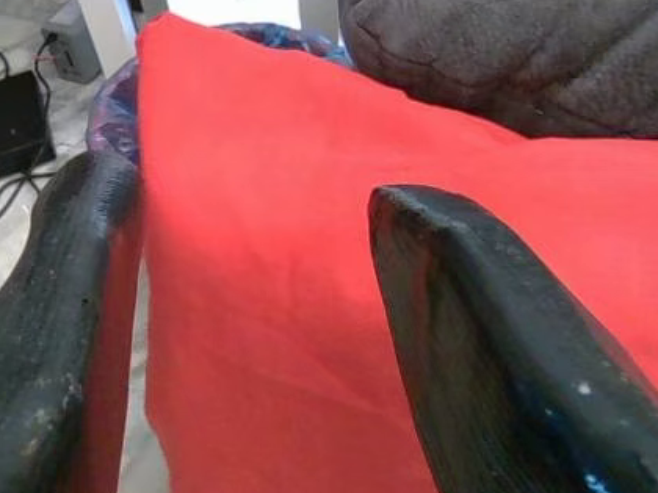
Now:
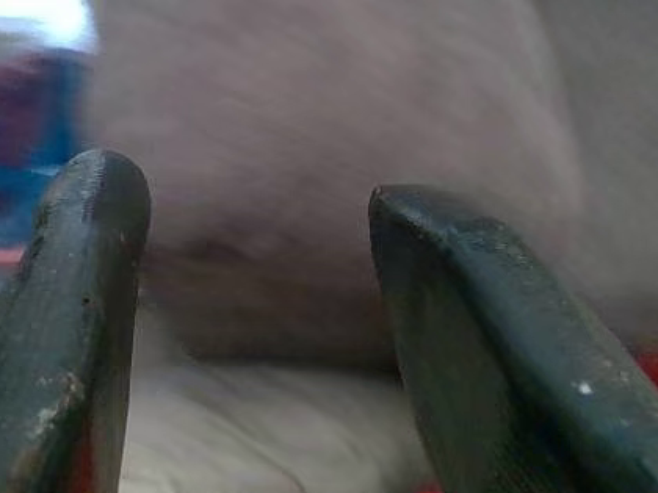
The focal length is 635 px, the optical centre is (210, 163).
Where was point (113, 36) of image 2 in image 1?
out of view
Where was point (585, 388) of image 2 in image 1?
on the gripper
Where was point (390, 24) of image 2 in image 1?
out of view
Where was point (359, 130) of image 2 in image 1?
out of view
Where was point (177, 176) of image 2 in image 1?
out of view
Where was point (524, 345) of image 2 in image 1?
on the gripper
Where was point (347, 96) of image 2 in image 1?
out of view
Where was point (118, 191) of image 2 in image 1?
on the gripper
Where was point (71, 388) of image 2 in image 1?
on the gripper
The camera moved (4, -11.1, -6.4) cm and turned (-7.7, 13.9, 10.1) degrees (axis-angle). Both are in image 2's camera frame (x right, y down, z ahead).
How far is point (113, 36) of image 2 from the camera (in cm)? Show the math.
Match in image 1: out of view, so can't triangulate
Estimated depth ≈ 33.1 cm
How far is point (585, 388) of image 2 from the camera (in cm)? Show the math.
Match in image 1: it moves with the camera, so can't triangulate
Estimated depth ≈ 5.6 cm
